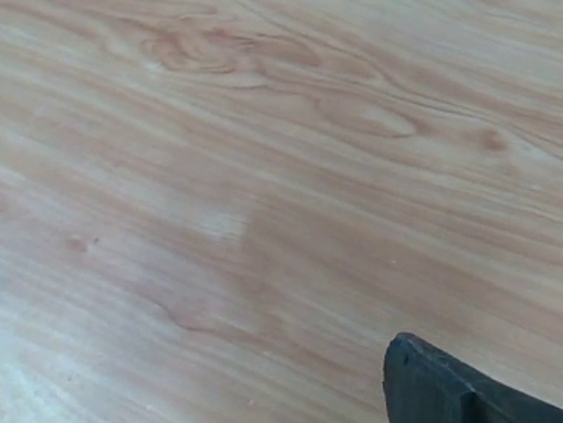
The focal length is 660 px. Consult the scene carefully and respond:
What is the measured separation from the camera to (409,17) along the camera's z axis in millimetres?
297

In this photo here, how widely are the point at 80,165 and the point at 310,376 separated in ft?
0.46

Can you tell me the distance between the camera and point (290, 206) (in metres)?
0.28

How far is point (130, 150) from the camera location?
0.30 metres

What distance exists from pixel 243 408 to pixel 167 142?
12.2cm

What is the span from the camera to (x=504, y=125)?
0.28 m

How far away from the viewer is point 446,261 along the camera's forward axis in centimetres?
27.2

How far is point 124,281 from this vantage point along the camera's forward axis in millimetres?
283

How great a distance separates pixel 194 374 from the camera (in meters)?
0.27

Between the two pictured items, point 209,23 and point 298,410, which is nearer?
point 298,410

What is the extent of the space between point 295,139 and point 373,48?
0.171ft

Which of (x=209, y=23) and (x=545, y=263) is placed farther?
(x=209, y=23)

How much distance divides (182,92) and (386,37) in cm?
9.3

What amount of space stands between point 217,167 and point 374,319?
0.309 ft

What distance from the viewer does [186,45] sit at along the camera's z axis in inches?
11.99

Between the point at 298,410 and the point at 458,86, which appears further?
the point at 458,86

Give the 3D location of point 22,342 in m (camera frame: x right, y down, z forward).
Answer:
(-0.117, 0.059, 0.282)

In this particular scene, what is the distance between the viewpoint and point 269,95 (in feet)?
0.97

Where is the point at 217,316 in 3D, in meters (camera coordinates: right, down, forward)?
(-0.028, 0.045, 0.276)

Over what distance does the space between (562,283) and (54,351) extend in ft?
0.70

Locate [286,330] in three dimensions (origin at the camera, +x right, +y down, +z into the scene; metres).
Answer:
(0.001, 0.050, 0.272)
